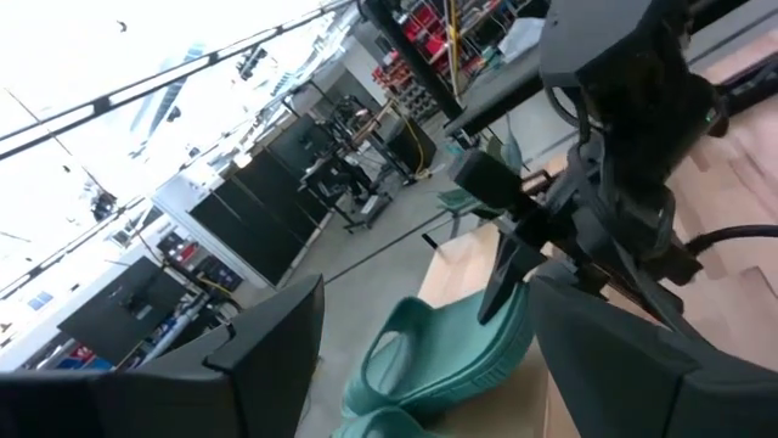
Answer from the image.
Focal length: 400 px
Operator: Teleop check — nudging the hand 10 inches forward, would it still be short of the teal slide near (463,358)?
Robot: No.
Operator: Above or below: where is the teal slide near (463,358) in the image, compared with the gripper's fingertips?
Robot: Below.
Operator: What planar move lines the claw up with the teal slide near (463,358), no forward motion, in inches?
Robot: right 1.7, then down 5.5
